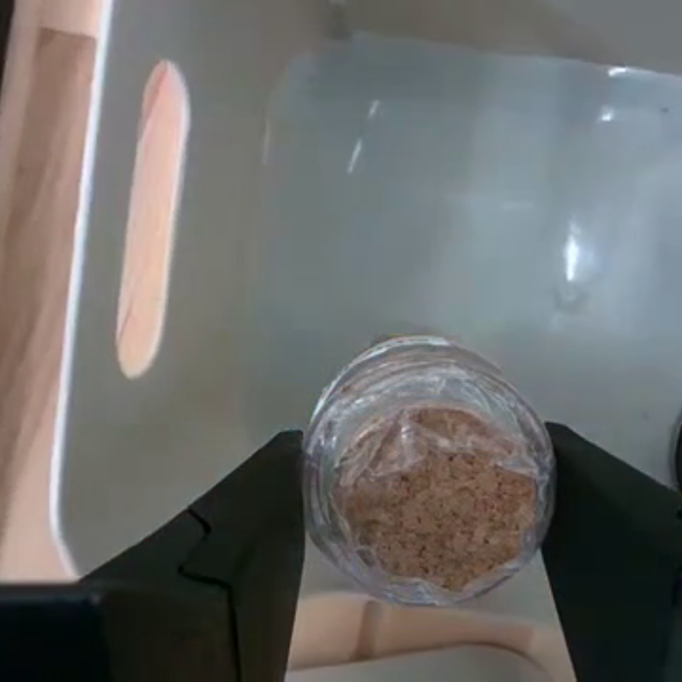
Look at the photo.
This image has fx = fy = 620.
Can you estimate how wide the small round spice jar seen at (430, 453) actually is, in cm? Tell me briefly. Answer: roughly 3.7 cm
